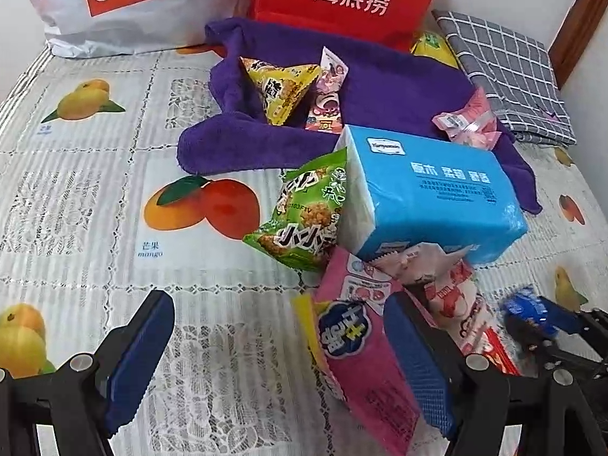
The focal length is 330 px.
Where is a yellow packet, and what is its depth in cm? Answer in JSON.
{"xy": [283, 88], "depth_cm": 26.4}
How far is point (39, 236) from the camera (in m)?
0.19
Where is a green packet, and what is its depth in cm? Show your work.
Location: (300, 234)
Edge pixels: (279, 261), (342, 149)
Apparent size = √((342 − 279)² + (261 − 149)²) = 129 px
True size ≈ 7.9 cm
Distance from the camera = focal length × true size ÷ apparent size = 330 × 7.9 ÷ 129 = 20.2 cm
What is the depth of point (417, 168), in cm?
20.8
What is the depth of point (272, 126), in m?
0.24
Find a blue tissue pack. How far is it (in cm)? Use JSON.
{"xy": [414, 190], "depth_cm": 19.6}
